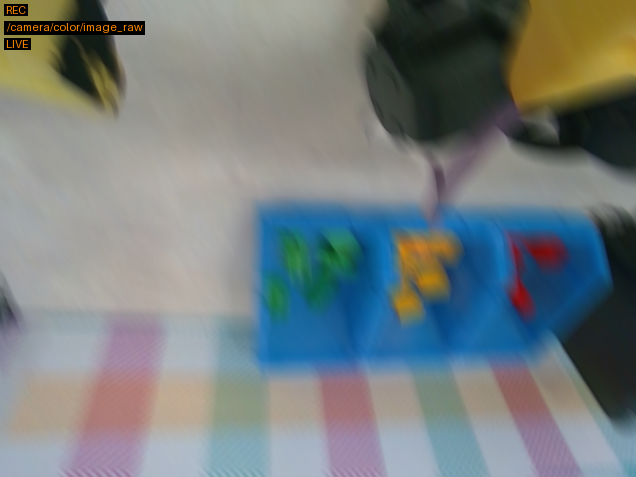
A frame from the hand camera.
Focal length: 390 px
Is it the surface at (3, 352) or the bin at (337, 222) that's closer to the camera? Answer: The bin at (337, 222).
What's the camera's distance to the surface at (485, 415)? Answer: 68.5 cm.
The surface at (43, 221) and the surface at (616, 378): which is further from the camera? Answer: The surface at (616, 378).
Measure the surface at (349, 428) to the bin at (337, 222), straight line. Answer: 35.5 cm.
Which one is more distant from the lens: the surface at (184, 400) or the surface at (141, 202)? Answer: The surface at (184, 400).
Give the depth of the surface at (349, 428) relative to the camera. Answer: 62.0 cm.
